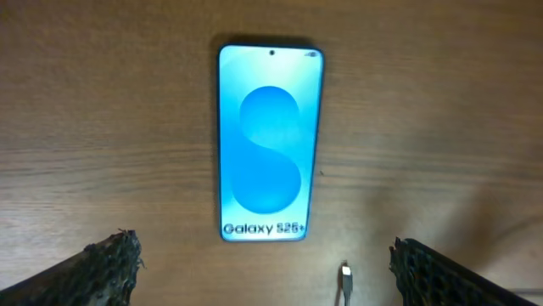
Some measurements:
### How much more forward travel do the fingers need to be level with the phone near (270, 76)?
127 millimetres

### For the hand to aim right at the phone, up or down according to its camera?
up

